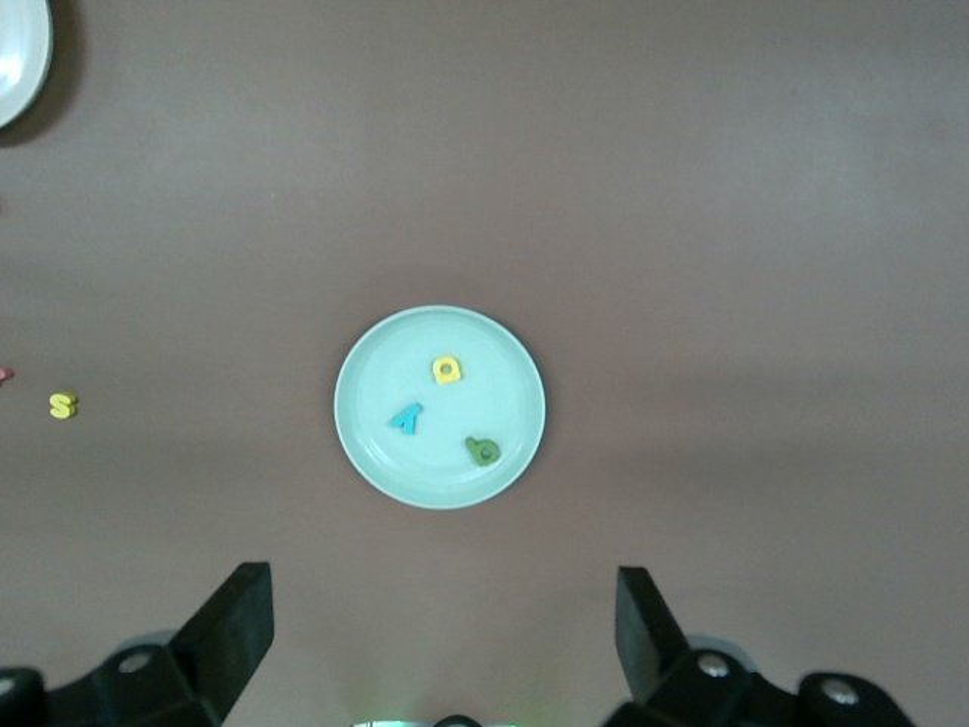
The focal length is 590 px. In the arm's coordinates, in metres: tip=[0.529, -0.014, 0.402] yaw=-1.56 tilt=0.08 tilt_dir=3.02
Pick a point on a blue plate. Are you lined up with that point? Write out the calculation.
Blue plate: pixel (439, 402)
Spot straight below the gripper: (476, 346)
Gap right in the picture ≈ -0.037 m
Gap up in the picture ≈ -0.055 m
Picture right, in the arm's axes = (cos(yaw), sin(yaw)) = (cos(-1.56), sin(-1.56)) = (0.011, -1.000)
Picture up, in the arm's axes = (-sin(yaw), cos(yaw)) = (1.000, 0.011)
Move = gap right · picture right + gap up · picture up = -0.037 · (0.011, -1.000) + (-0.055) · (1.000, 0.011) = (-0.055, 0.036) m
Goal = tip + move = (0.529, -0.014) + (-0.055, 0.036) = (0.474, 0.022) m
Distance to move = √((-0.055)² + 0.036²) = 0.066 m
Lined up (within 0.02 m)? 0.066 ≥ 0.02, so no
